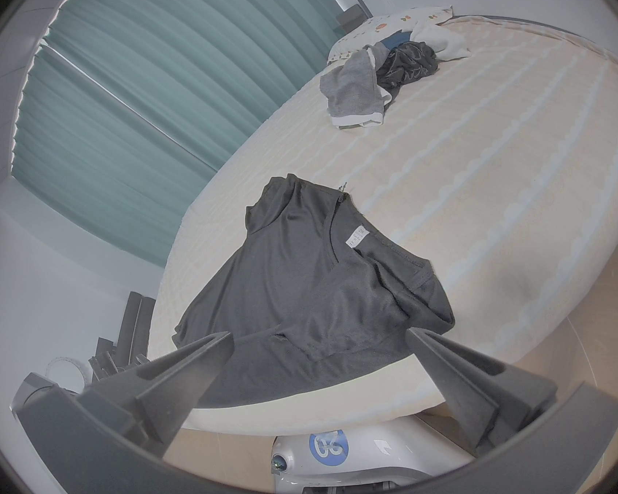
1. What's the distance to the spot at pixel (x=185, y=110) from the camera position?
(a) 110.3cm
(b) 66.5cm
a
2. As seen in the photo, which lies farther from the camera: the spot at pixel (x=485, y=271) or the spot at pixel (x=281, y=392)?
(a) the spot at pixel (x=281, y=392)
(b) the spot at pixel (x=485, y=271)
a
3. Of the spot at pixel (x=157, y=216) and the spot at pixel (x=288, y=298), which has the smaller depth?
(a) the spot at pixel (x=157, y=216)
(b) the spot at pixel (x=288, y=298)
b
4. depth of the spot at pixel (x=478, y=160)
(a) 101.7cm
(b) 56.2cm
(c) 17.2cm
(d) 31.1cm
c
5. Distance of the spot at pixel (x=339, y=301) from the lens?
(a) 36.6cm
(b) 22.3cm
b
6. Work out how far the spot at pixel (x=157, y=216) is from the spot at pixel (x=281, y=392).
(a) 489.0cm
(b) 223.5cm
b
